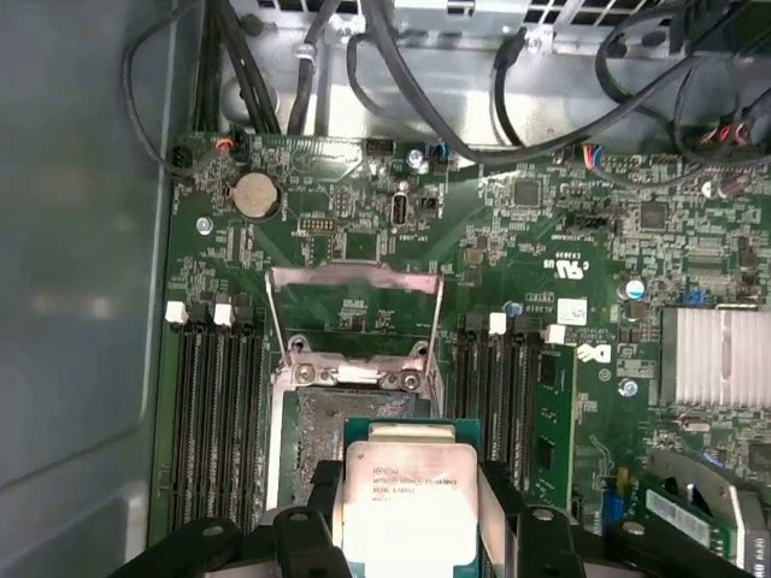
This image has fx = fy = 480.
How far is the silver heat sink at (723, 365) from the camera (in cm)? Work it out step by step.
Actual span ~ 4.0 cm
Endpoints: (722, 405), (725, 311)
Apparent span = sqrt((725 - 722)**2 + (405 - 311)**2) = 94 px
Depth = focal length * actual span / apparent span = 480 * 4.0 / 94 = 20.4 cm
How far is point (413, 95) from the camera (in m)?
0.170
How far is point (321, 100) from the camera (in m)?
0.236
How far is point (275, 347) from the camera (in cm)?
21.5
